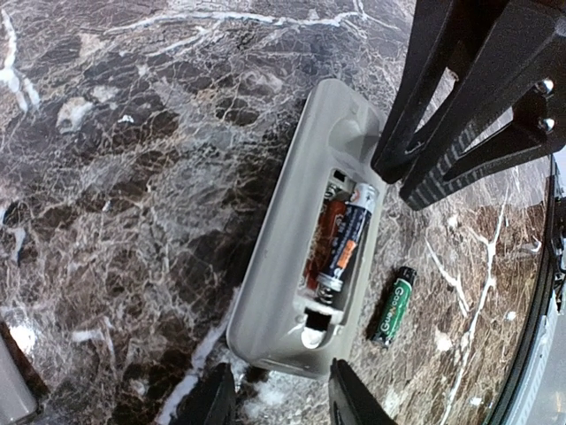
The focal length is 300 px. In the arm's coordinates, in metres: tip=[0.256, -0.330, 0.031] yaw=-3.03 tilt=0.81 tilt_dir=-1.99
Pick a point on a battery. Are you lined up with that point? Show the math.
Battery: pixel (395, 307)
Going straight down, the gripper lands at: (282, 374)
Error right in the image ≈ 0.067 m
Error up in the image ≈ 0.019 m
Image right, in the arm's axes = (cos(yaw), sin(yaw)) = (cos(-3.03), sin(-3.03)) = (-0.994, -0.111)
Image up, in the arm's axes = (-sin(yaw), cos(yaw)) = (0.111, -0.994)
Move = error right × image right + error up × image up = 0.067 × (-0.994, -0.111) + 0.019 × (0.111, -0.994) = (-0.064, -0.026) m
New position = tip + move = (0.256, -0.330) + (-0.064, -0.026) = (0.192, -0.356) m
Distance to move = √((-0.064)² + (-0.026)²) = 0.069 m
Lined up (within 0.02 m)? 0.069 ≥ 0.02, so no
